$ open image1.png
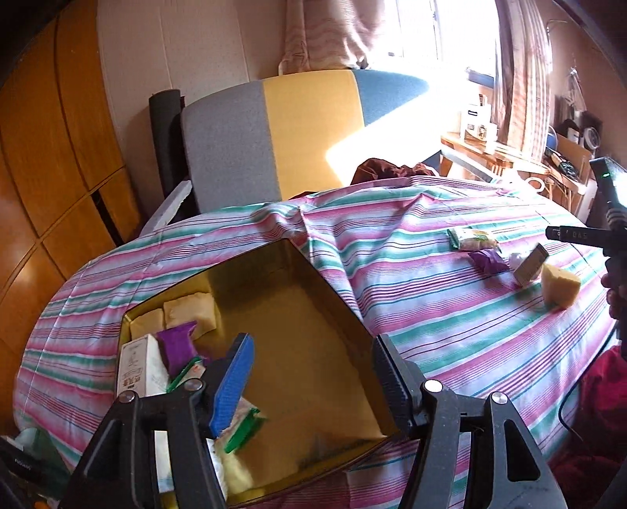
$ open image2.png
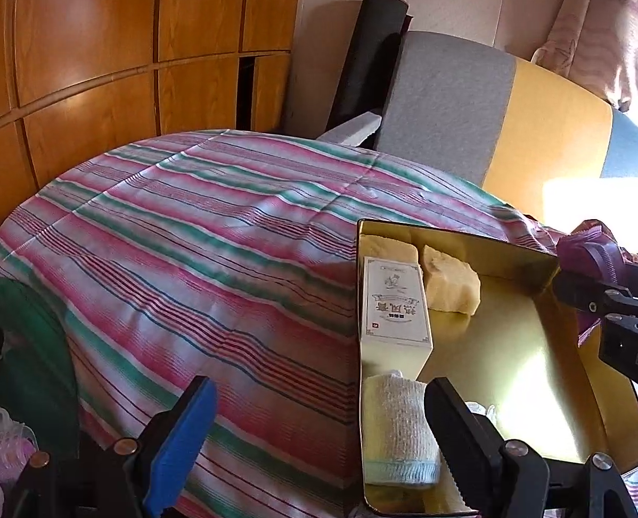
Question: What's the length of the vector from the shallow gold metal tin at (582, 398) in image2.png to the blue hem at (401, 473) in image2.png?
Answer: About 24.3 cm.

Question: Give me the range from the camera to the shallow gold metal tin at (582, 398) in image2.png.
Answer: About 23.4 cm.

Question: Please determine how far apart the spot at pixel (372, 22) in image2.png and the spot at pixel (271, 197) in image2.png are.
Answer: About 95.4 cm.

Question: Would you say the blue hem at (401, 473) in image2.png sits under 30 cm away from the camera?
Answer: Yes.

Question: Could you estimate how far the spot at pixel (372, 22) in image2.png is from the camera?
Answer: About 94.5 cm.

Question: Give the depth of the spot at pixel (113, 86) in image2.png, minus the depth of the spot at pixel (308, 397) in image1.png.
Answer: 35.8 cm.

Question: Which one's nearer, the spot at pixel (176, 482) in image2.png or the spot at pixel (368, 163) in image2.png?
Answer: The spot at pixel (176, 482) in image2.png.

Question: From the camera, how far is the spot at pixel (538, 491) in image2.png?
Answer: About 4.8 cm.

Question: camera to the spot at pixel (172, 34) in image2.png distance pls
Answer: About 66.0 cm.

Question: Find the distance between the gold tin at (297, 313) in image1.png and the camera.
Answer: About 30.3 cm.

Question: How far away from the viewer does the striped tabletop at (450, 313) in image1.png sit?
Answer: About 26.9 cm.

